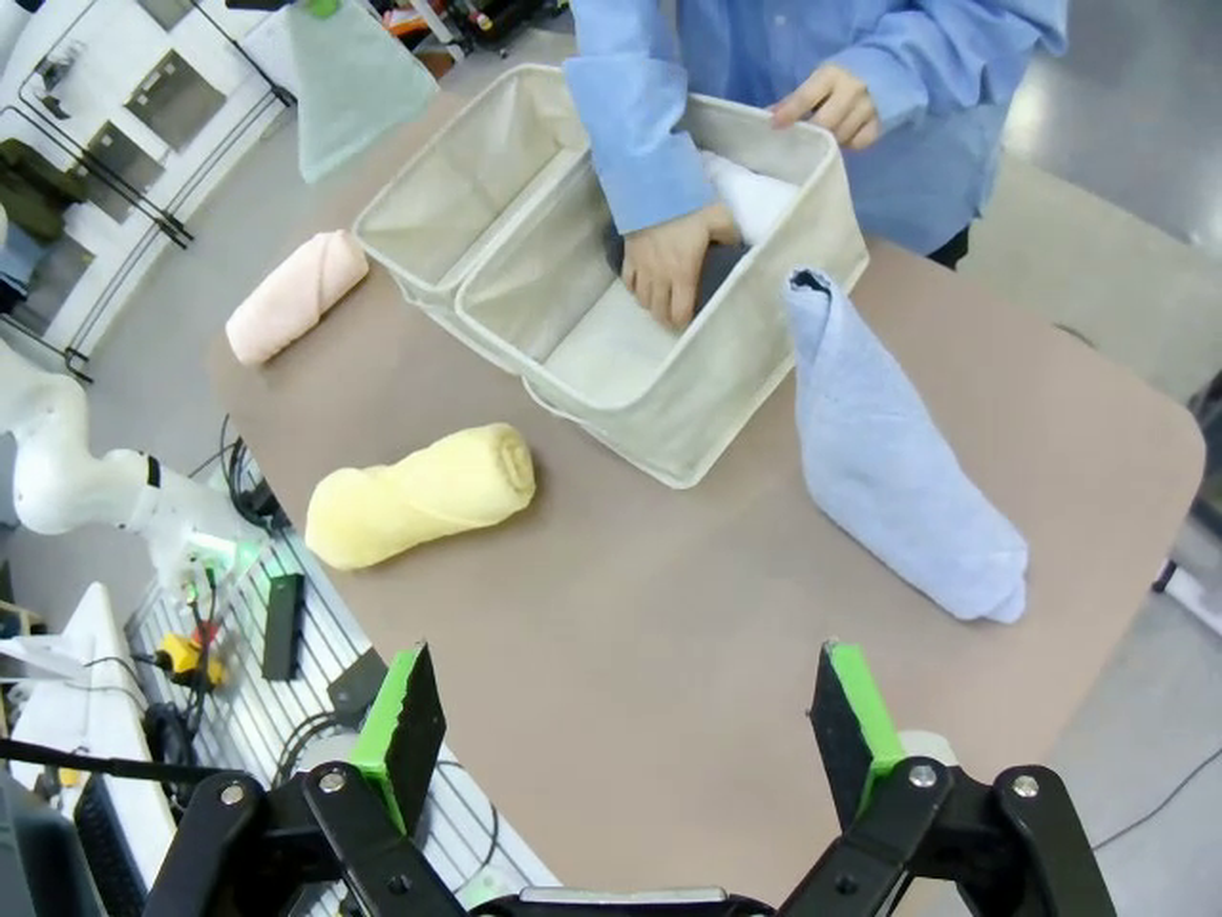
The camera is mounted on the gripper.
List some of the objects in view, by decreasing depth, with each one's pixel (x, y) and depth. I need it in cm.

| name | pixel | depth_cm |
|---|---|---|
| pink rolled towel | [325, 268] | 81.4 |
| beige fabric storage bin | [484, 172] | 74.4 |
| beige fabric storage bin | [550, 310] | 64.5 |
| yellow rolled towel | [476, 478] | 56.1 |
| white towel | [755, 201] | 54.5 |
| light green cloth | [358, 83] | 53.0 |
| blue rolled towel | [875, 459] | 39.9 |

